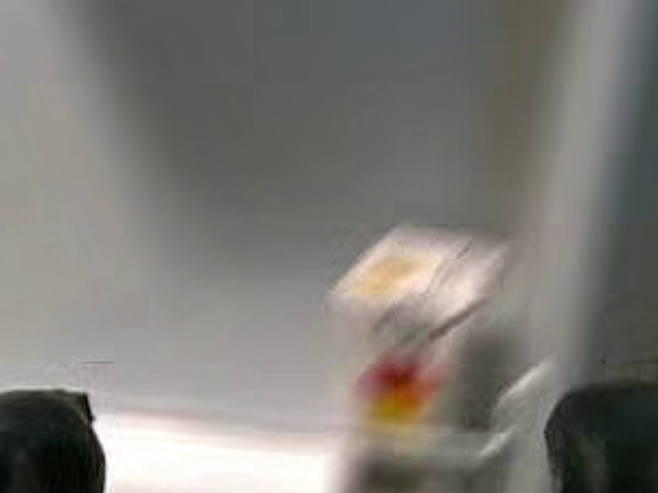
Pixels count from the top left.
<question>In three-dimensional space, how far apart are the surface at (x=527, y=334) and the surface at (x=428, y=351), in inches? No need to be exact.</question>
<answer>Estimated: 2 inches.</answer>
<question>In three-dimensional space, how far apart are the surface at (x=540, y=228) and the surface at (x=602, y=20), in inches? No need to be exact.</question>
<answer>Estimated: 2 inches.</answer>
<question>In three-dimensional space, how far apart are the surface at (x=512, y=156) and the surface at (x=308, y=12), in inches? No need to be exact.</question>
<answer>Estimated: 3 inches.</answer>
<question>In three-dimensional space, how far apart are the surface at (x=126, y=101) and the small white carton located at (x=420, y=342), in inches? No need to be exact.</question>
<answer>Estimated: 5 inches.</answer>
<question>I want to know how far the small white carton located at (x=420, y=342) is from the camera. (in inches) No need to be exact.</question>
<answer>The camera is 9 inches from the small white carton located at (x=420, y=342).</answer>
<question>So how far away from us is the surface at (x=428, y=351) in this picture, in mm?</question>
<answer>Roughly 231 millimetres from the viewpoint.</answer>
